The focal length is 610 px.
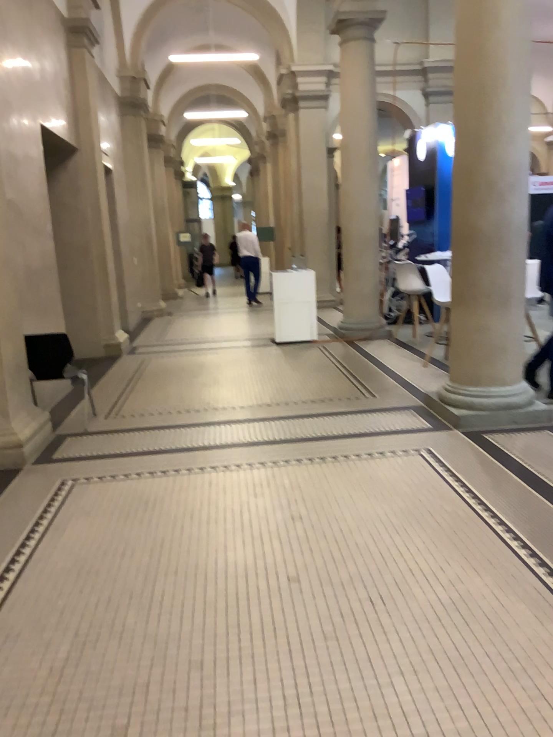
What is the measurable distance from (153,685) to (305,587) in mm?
772

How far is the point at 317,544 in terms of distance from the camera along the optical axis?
296cm

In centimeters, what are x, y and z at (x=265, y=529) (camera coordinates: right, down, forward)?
(-5, 87, 314)

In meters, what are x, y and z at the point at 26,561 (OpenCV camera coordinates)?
(-1.20, 0.96, 2.94)

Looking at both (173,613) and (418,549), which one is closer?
(173,613)

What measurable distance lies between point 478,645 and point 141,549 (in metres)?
1.59

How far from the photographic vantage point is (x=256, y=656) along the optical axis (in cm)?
218

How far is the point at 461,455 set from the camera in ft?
13.2

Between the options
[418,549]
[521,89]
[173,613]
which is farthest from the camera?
[521,89]

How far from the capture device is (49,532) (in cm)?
322

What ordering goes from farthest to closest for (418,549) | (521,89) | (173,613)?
(521,89), (418,549), (173,613)

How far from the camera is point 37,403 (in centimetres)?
462

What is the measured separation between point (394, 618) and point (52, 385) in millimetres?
3363

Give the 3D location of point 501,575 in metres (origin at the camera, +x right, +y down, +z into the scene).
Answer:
(0.96, 0.91, 2.59)

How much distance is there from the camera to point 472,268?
4.45 m

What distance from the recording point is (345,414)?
4902 millimetres

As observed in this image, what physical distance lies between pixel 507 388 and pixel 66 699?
359 centimetres

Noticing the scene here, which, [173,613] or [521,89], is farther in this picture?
[521,89]

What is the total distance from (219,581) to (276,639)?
0.48m

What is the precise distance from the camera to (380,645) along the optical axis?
220cm

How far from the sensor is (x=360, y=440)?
4.42 meters

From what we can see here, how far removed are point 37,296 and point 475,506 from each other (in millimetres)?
3506
